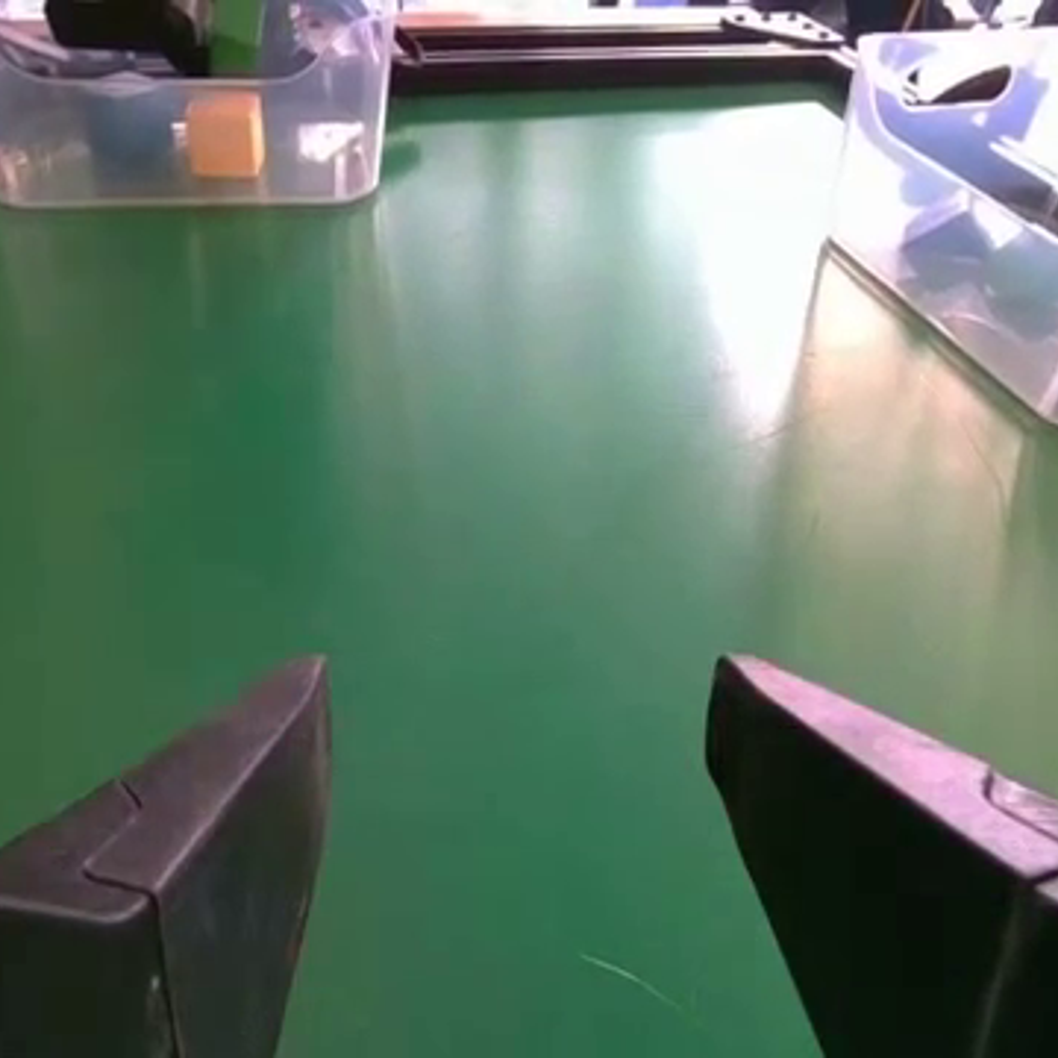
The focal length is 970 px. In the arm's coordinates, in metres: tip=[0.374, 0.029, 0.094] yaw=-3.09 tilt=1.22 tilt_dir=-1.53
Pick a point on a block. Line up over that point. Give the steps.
Block: at (227, 113)
Spot straight below the gripper: below the image
Error right in the image ≈ -0.107 m
Error up in the image ≈ 0.369 m
Image right, in the arm's axes = (cos(yaw), sin(yaw)) = (cos(-3.09), sin(-3.09)) = (-0.999, -0.052)
Image up, in the arm's axes = (-sin(yaw), cos(yaw)) = (0.052, -0.999)
Move = error right × image right + error up × image up = -0.107 × (-0.999, -0.052) + 0.369 × (0.052, -0.999) = (0.126, -0.363) m
Target = tip + move = (0.374, 0.029) + (0.126, -0.363) = (0.500, -0.334) m
Distance to move = √(0.126² + (-0.363)²) = 0.384 m
Lined up already (within 0.02 m)? 0.384 ≥ 0.02, so no
